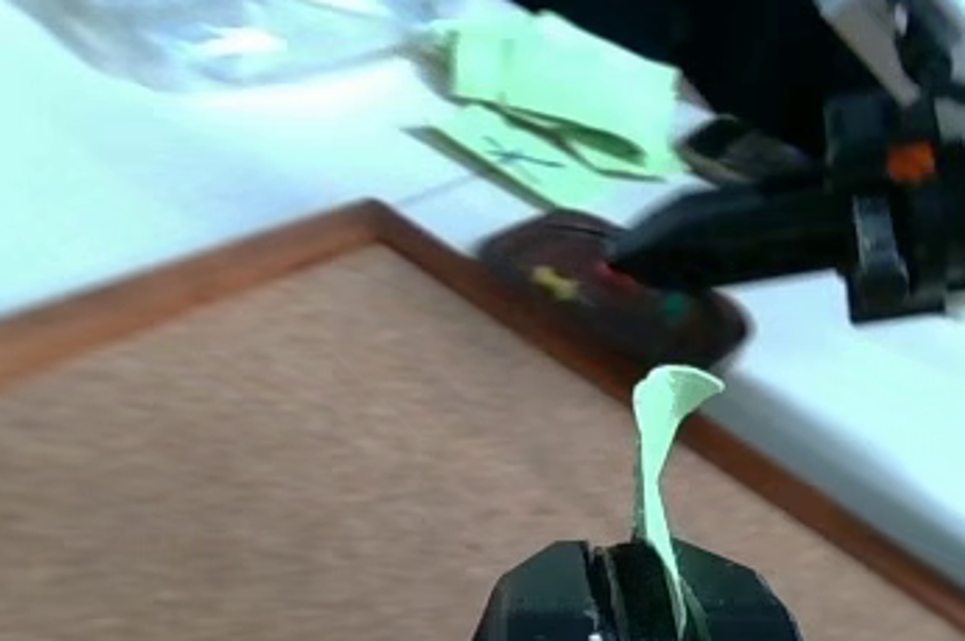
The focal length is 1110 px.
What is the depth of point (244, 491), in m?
0.25
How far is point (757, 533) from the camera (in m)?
0.31
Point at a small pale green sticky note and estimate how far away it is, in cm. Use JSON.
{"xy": [500, 143], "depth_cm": 48.4}
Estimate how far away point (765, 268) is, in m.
0.33
